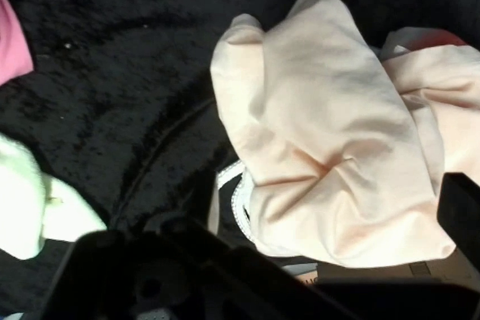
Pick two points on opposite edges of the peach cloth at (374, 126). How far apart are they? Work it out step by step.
Physical size ≈ 17.9 cm
Edges: (361, 35), (395, 264)
Size in the image = √((395 - 361)² + (264 - 35)²) = 232 px
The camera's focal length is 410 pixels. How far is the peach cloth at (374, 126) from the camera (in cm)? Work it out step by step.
Depth = focal length · physical size / size in the image = 410 · 17.9 / 232 = 31.6 cm
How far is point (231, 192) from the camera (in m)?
0.475
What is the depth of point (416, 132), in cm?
28.2
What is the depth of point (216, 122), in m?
0.427
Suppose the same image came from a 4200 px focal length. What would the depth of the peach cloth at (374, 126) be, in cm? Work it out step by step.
Depth = focal length · physical size / size in the image = 4200 · 17.9 / 232 = 324.1 cm
